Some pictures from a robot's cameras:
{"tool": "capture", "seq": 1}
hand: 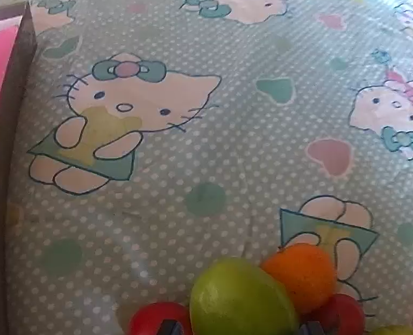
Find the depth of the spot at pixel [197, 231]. 168 millimetres.
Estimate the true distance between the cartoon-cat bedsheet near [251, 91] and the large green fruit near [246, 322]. 159 millimetres.
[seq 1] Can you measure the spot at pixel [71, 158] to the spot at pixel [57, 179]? 14 millimetres.
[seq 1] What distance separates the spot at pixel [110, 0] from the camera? 265 millimetres.
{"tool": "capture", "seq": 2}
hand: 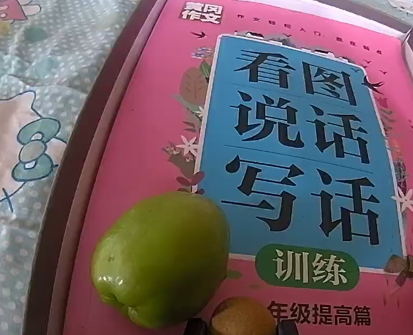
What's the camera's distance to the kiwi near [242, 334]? 100 millimetres.
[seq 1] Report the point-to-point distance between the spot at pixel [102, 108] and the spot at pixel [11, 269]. 108 millimetres.
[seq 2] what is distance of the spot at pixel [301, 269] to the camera 138 millimetres.
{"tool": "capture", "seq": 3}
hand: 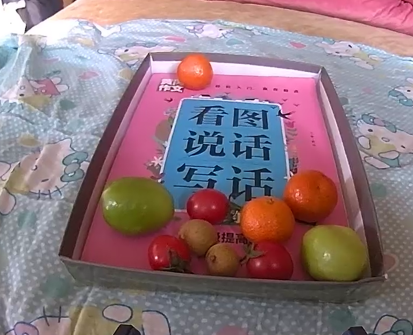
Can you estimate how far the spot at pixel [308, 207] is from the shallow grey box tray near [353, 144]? 94 millimetres.
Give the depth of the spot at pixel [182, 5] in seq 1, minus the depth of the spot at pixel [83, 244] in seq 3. 36 millimetres.
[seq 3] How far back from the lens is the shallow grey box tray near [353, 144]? 287 millimetres.
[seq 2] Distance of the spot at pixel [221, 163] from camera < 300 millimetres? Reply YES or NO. YES.
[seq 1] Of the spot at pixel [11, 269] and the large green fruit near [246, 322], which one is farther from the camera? The spot at pixel [11, 269].
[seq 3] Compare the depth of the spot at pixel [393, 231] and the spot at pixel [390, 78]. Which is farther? The spot at pixel [390, 78].
